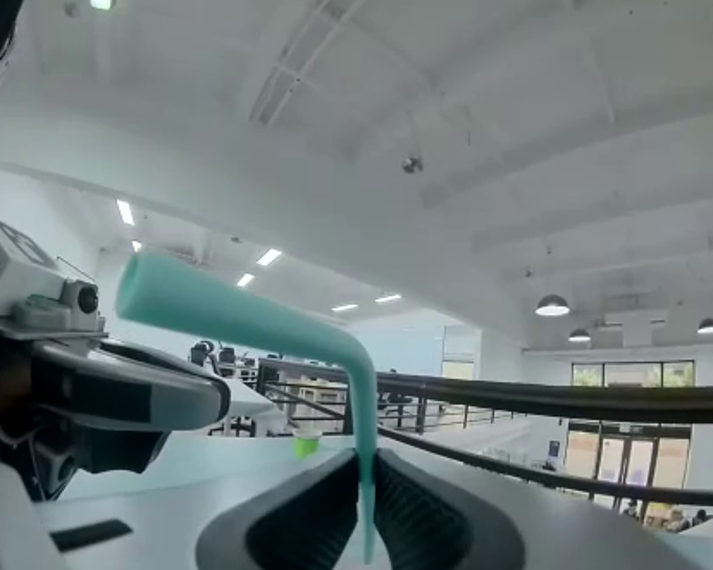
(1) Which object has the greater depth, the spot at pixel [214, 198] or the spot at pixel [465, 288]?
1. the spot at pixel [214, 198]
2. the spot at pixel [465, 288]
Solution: 2.
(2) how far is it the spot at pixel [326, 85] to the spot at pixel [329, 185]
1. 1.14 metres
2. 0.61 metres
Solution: 1.
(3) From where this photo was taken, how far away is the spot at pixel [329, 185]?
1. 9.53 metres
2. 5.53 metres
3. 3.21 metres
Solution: 3.
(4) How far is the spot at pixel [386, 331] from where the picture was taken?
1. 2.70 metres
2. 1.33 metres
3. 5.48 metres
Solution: 3.
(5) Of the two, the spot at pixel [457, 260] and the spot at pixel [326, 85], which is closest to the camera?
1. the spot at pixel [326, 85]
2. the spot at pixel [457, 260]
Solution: 1.
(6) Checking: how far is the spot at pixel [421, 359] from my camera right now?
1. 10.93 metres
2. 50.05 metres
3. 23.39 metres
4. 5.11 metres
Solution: 4.
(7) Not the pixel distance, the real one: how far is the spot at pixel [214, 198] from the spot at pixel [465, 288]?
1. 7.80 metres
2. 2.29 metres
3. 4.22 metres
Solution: 3.
